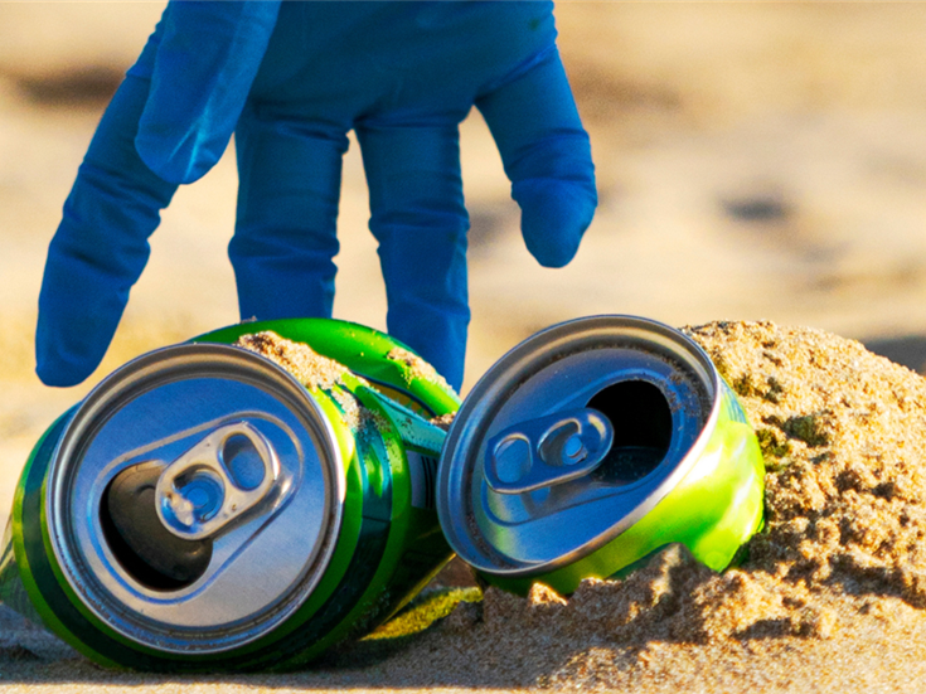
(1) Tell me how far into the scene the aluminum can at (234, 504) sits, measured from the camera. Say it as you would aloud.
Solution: Thirty centimetres.
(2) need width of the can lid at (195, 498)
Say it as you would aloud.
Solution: Five centimetres.
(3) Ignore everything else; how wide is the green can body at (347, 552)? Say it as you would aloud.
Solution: Six centimetres.
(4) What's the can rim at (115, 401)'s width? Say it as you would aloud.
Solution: Five centimetres.
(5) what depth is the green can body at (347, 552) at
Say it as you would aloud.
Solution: Thirty-one centimetres.
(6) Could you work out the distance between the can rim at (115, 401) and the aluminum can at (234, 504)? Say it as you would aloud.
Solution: Three centimetres.
